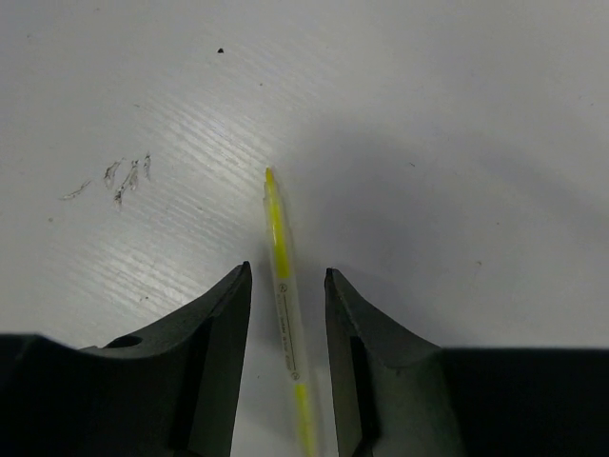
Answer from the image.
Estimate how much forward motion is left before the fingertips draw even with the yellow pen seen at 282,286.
Estimated 0.5 centimeters.
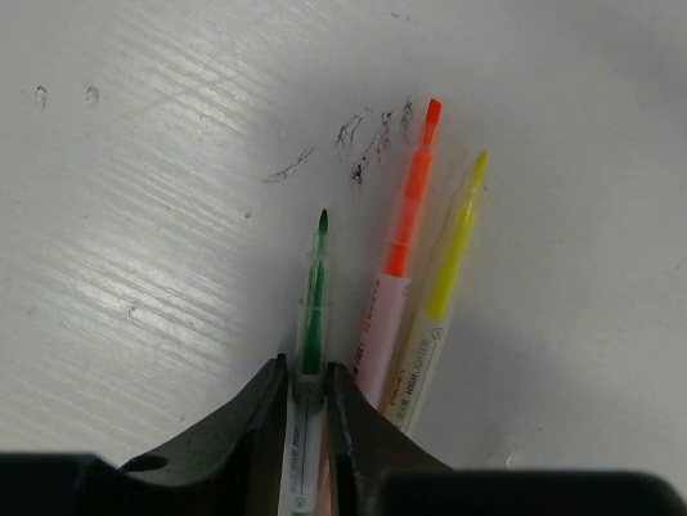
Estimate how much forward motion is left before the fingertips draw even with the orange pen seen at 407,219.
Estimated 2.5 centimeters.
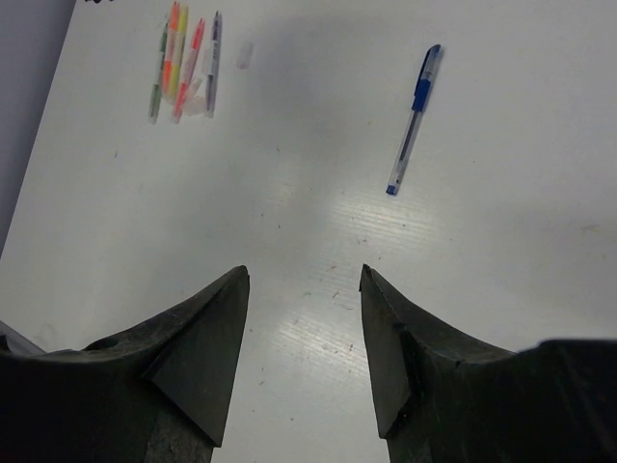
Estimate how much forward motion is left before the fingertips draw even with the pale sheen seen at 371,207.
Estimated 17.5 centimeters.
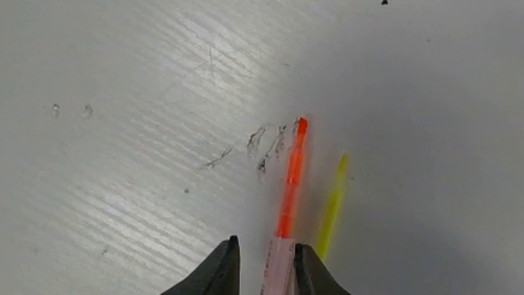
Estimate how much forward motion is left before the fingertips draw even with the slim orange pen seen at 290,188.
Estimated 4.0 centimeters.
